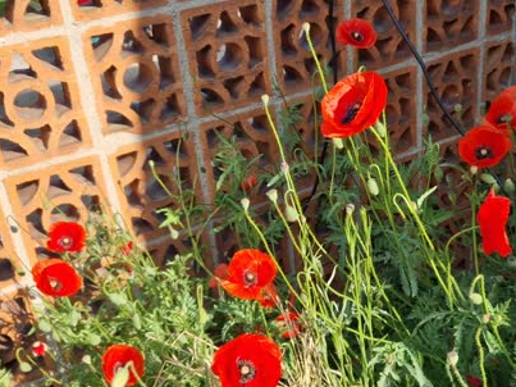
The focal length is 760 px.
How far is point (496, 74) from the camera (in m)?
2.227
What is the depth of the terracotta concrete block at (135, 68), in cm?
165.0
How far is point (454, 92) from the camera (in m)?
2.160
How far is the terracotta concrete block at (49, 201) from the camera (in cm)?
166.0
